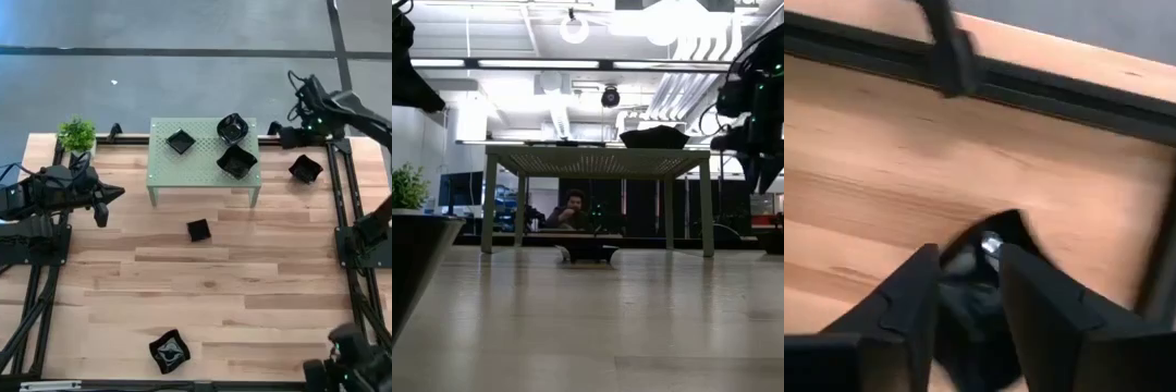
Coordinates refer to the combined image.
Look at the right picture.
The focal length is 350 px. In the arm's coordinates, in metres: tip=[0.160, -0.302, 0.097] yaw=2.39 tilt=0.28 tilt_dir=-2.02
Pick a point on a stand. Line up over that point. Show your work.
Stand: pixel (990, 245)
Where the gripper would land: (972, 211)
Error right in the picture ≈ 0.011 m
Error up in the picture ≈ -0.020 m
Picture right, in the arm's axes = (cos(yaw), sin(yaw)) = (cos(2.39), sin(2.39)) = (-0.731, 0.683)
Picture up, in the arm's axes = (-sin(yaw), cos(yaw)) = (-0.683, -0.731)
Move = error right × picture right + error up × picture up = 0.011 × (-0.731, 0.683) + (-0.020) × (-0.683, -0.731) = (0.006, 0.022) m
Goal = tip + move = (0.160, -0.302) + (0.006, 0.022) = (0.166, -0.280) m
Distance to move = √(0.006² + 0.022²) = 0.023 m
Lined up before the move (within 0.02 m)? 0.023 ≥ 0.02, so no
